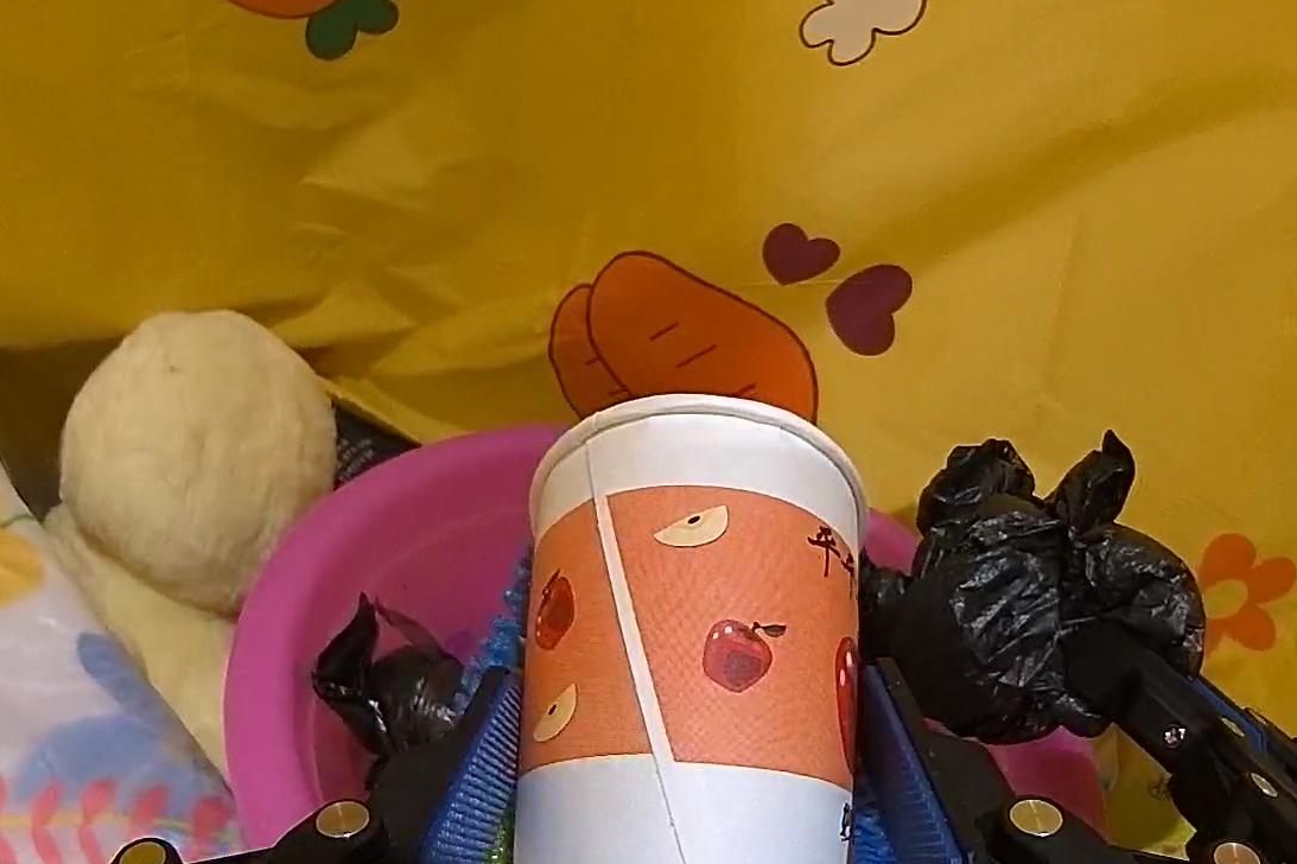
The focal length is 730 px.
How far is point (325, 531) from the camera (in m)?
0.18
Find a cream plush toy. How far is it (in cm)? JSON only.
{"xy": [195, 459], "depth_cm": 24.0}
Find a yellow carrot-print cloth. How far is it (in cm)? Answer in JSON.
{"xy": [705, 103], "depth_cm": 32.6}
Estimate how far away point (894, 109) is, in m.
0.29
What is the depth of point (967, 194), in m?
0.30
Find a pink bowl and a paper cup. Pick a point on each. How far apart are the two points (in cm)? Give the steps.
Pink bowl: pixel (290, 649), depth ≈ 14.6 cm
Paper cup: pixel (693, 685), depth ≈ 9.6 cm
Offset in the image plane ≈ 9.3 cm
Depth offset = 14.6 - 9.6 = 5.0 cm
Distance = √(offset in the image plane² + depth offset²) = √(9.3² + 5.0²) = 10.6 cm
